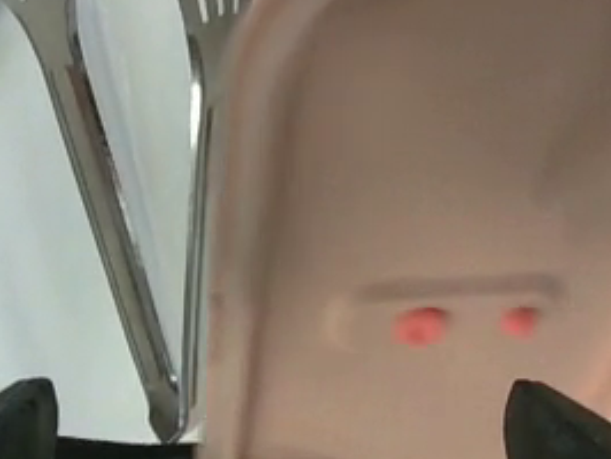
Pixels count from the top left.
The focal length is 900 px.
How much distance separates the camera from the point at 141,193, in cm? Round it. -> 42 centimeters
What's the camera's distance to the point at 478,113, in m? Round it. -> 0.14 meters
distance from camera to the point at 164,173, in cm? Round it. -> 40 centimeters
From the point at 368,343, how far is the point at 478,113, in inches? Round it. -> 2 inches
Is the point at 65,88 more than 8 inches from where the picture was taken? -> yes
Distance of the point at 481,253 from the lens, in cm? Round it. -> 16 centimeters
